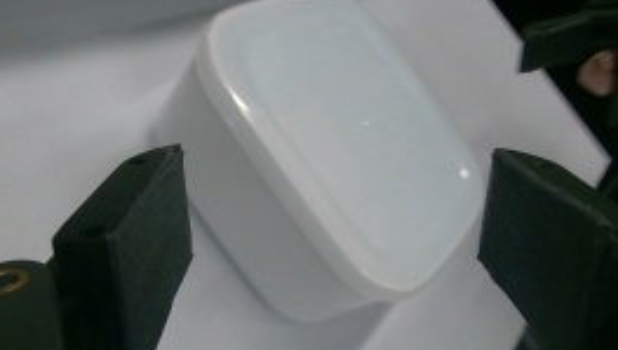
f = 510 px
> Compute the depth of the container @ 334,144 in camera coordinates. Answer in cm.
18.6 centimetres.
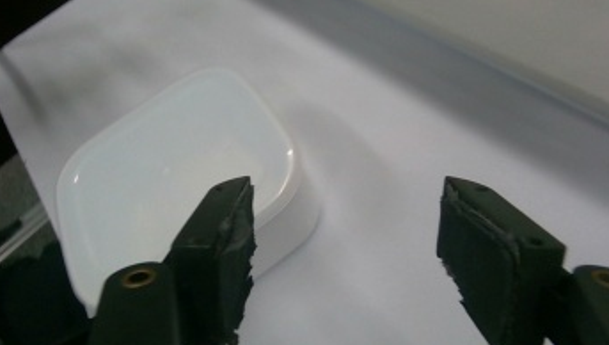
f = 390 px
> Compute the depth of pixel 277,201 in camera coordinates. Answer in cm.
17.2 centimetres.
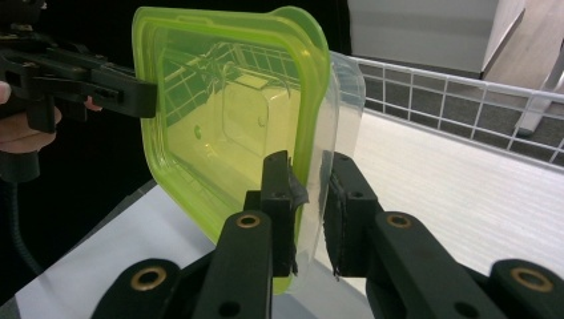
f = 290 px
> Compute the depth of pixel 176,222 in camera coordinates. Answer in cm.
50.6 centimetres.
